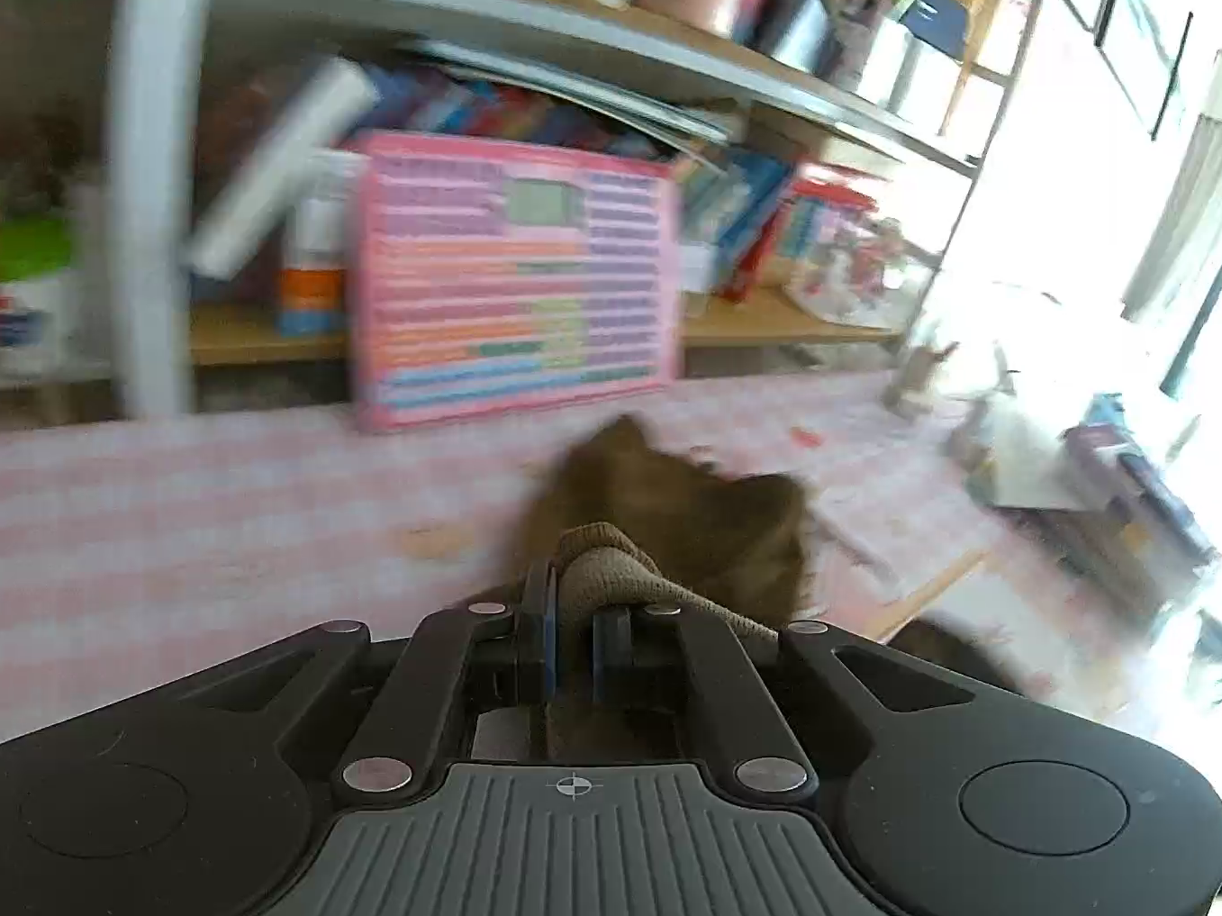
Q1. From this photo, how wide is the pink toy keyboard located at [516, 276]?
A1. 192 mm

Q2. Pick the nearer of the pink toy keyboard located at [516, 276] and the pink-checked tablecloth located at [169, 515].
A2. the pink-checked tablecloth

